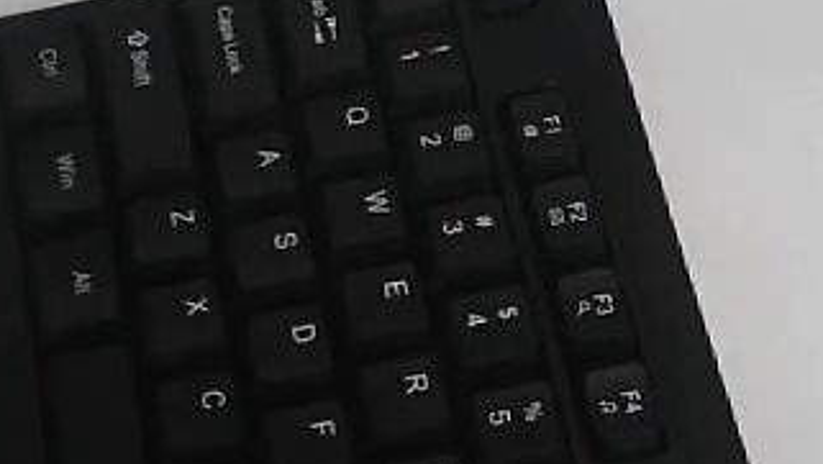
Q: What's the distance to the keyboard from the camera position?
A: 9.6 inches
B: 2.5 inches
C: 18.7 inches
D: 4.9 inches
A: A
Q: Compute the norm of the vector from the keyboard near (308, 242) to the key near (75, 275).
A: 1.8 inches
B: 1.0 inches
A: A
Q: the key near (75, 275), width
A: 0.7 inches
